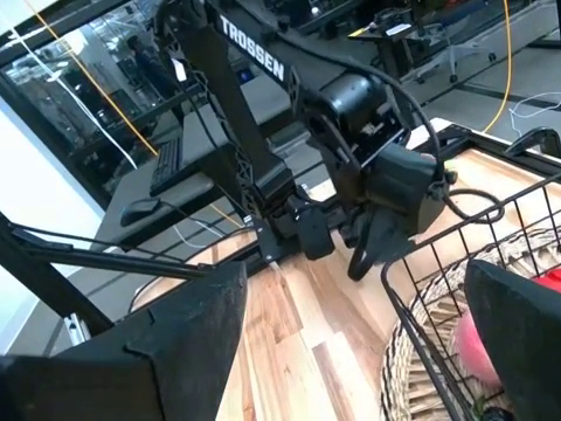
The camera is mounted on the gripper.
1. So how far away from us is pixel x=291, y=139 in this picture? Use a full sentence.
The distance between the lens and pixel x=291, y=139 is 3677 mm.
2. Check whether the distance from the camera to pixel x=240, y=306 is below 50 mm. (yes/no)
No
3. Quick one: depth of pixel x=149, y=170? Use a full sentence.
From the viewpoint of this photo, pixel x=149, y=170 is 1376 mm away.
4. Can you tell me whether pixel x=87, y=321 or pixel x=379, y=183 is closer to the camera? Use a full sentence.
From the camera's viewpoint, the closer of pixel x=87, y=321 and pixel x=379, y=183 is pixel x=379, y=183.
5. Say the depth of pixel x=109, y=290. Use a full sentence.
In this image, the depth of pixel x=109, y=290 is roughly 2739 mm.
6. how far is pixel x=379, y=183 from pixel x=87, y=321 in real life
Use a full sentence.
The 3D distance between pixel x=87, y=321 and pixel x=379, y=183 comes to 542 mm.
7. What is the Euclidean distance between pixel x=240, y=306 and pixel x=175, y=57? Use a full sentence.
The actual distance between pixel x=240, y=306 and pixel x=175, y=57 is close to 474 mm.
8. What depth does the camera see pixel x=175, y=57 at? Use a full sentence.
From the lens, pixel x=175, y=57 is about 502 mm away.
